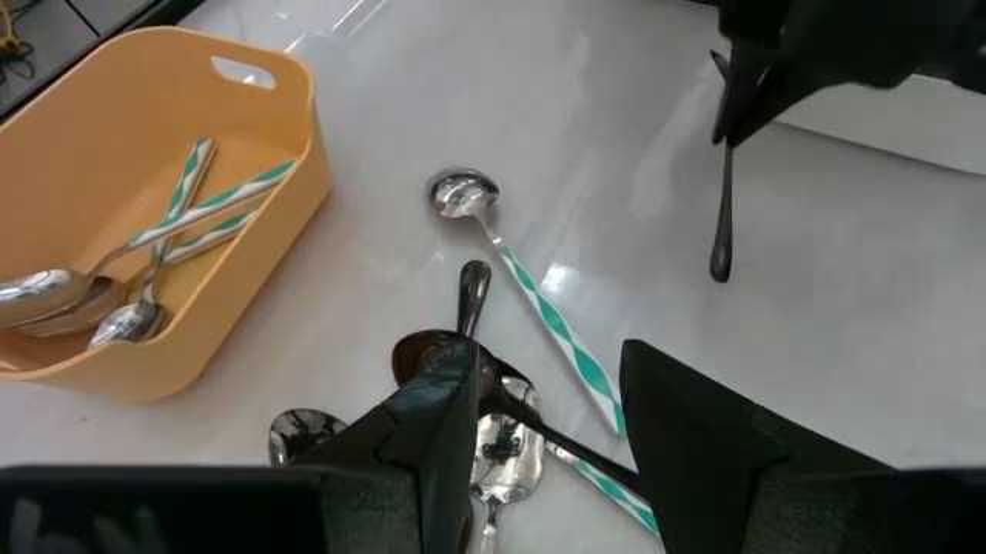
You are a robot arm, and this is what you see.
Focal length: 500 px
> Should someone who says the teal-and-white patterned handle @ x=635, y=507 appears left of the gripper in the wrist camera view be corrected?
yes
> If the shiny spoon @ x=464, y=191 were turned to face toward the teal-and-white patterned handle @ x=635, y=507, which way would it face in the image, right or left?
right
